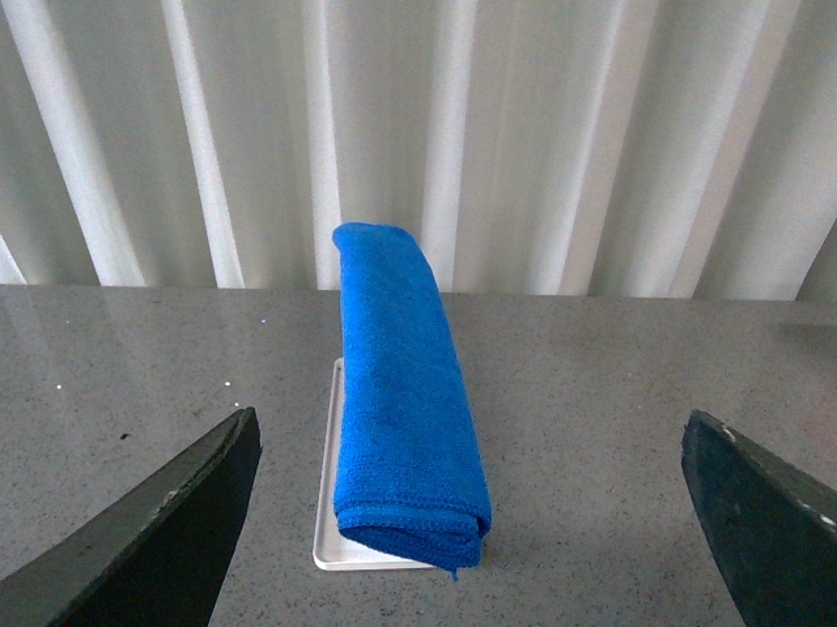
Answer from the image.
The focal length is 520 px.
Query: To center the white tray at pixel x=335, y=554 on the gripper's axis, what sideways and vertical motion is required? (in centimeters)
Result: It's 6.8 centimeters left and 26.4 centimeters down in the gripper's frame.
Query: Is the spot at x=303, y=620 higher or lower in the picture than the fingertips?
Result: The spot at x=303, y=620 is lower in the picture.
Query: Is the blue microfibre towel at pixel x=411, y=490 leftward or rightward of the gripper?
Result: Left.
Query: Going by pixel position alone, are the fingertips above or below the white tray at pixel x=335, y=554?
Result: In the image, the fingertips are above the white tray at pixel x=335, y=554.
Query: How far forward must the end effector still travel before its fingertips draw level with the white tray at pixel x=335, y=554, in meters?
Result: Roughly 0.164 meters ahead of the tips.
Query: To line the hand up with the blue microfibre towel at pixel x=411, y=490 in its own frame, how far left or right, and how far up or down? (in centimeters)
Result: Go 1.2 centimeters left and 15.0 centimeters down.
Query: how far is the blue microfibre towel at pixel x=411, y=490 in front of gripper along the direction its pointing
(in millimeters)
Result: 121 millimeters or so.
